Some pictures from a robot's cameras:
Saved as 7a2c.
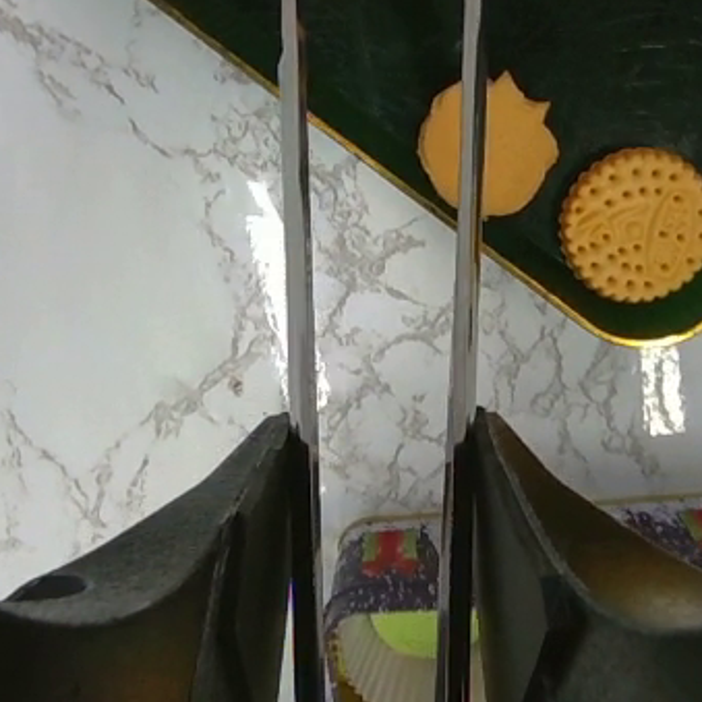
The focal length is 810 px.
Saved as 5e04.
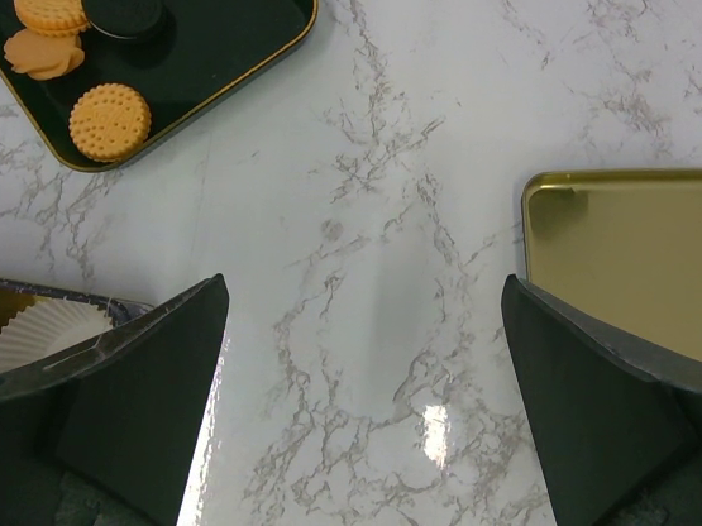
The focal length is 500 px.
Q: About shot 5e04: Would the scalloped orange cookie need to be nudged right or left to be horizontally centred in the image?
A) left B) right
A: B) right
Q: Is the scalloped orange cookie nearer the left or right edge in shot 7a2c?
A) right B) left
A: A) right
